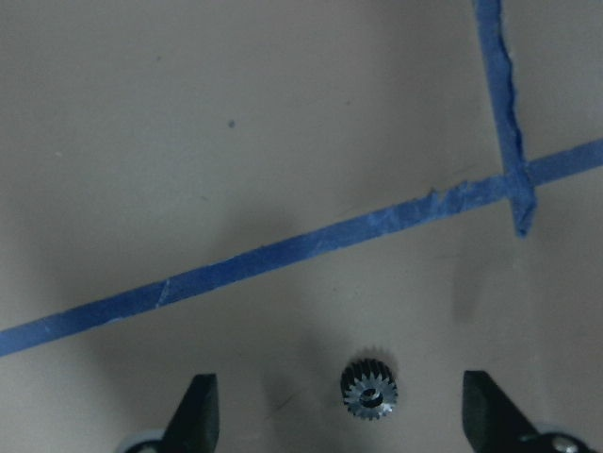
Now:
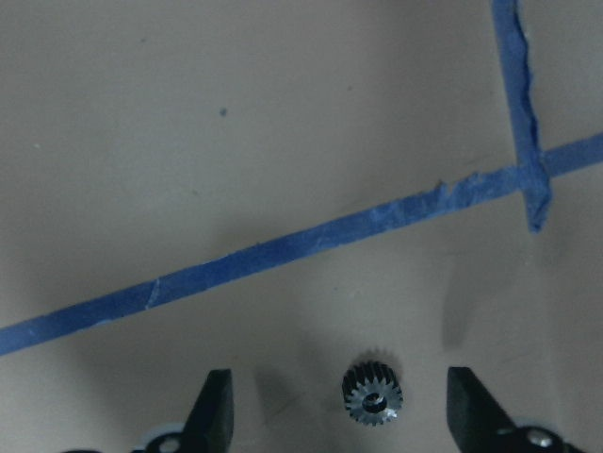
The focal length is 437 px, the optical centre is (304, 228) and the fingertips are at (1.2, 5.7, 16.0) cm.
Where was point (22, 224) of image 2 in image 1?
[41, 226]
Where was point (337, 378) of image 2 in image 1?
[336, 375]
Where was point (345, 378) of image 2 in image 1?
[343, 375]
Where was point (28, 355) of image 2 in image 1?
[44, 351]
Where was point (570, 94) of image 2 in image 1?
[552, 109]
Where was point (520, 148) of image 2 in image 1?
[506, 159]
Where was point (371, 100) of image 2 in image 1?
[368, 114]
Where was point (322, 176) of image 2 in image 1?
[322, 183]
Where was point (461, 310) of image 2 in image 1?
[453, 310]
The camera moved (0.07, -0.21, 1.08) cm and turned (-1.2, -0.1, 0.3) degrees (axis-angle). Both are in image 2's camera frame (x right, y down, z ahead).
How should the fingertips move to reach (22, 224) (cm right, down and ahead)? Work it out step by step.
Match in image 1: (41, 226)
Lens distortion: small
With the camera's turn undone = (41, 226) rotated by (1.2, 0.1, -0.3) degrees = (42, 218)
Shift in x = 42 - 22 = 20 px
Pixels from centre = 42 - 304 = -262 px
Depth = (focal length × move right - pixels from centre × move ahead) / shift = (437 × 0.07 - (-262) × 1.08) / 20 = (30.59 - (-282.96)) / 20 = 313.55 / 20 = 15.7 cm
Right of the camera = (x - centre x) × depth / focal length = (22 - 304) × 15.7 / 437 = -10.1 cm
Down from the camera = (y - centre y) × depth / focal length = (224 - 228) × 15.7 / 437 = -0.1 cm
Offset = (right, down, depth) - fingertips = (-10.1, -0.1, 15.7) - (1.2, 5.7, 16.0) = (-11.3, -5.8, -0.3) cm
Between the fingers? no
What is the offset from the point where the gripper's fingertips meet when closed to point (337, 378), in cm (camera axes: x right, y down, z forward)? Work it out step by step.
Match in image 1: (336, 375)
Lens distortion: small, but the point shifts too little to triangulate reliably
Estimated depth ≈ 17.1 cm
Right of the camera = (x - centre x) × depth / focal length = (337 - 304) × 17.1 / 437 = 1.3 cm
Down from the camera = (y - centre y) × depth / focal length = (378 - 228) × 17.1 / 437 = 5.9 cm
Offset = (right, down, depth) - fingertips = (1.3, 5.9, 17.1) - (1.2, 5.7, 16.0) = (0.1, 0.2, 1.1) cm
Between the fingers? maybe
